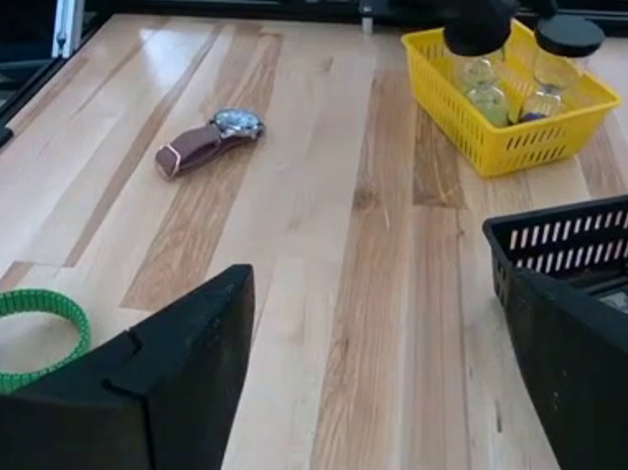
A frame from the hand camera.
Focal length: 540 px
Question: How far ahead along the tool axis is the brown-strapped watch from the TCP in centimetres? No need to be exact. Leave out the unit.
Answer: 33

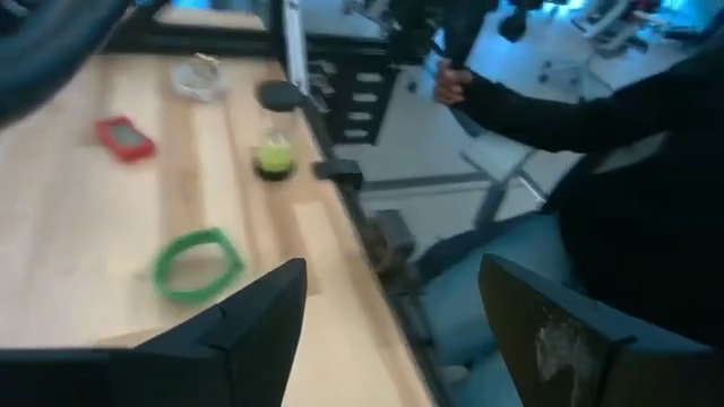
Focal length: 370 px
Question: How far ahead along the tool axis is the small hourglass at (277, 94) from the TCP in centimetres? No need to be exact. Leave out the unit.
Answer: 28

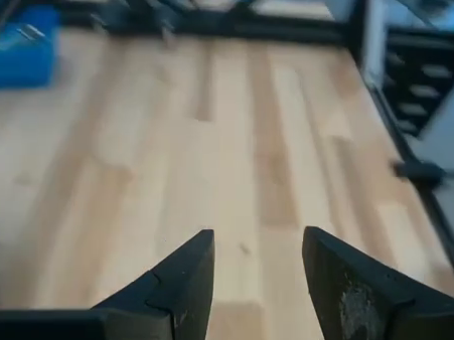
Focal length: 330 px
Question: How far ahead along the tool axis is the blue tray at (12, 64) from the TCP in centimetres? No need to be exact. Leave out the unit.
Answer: 32

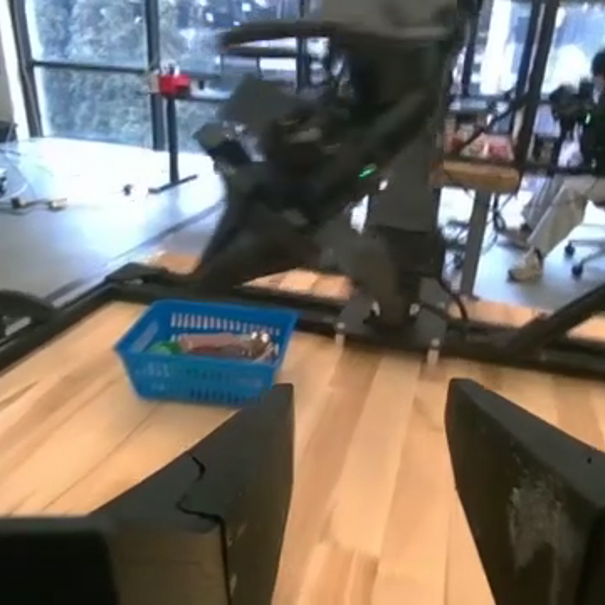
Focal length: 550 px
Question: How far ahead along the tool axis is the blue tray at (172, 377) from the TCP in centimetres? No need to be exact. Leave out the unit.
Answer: 35

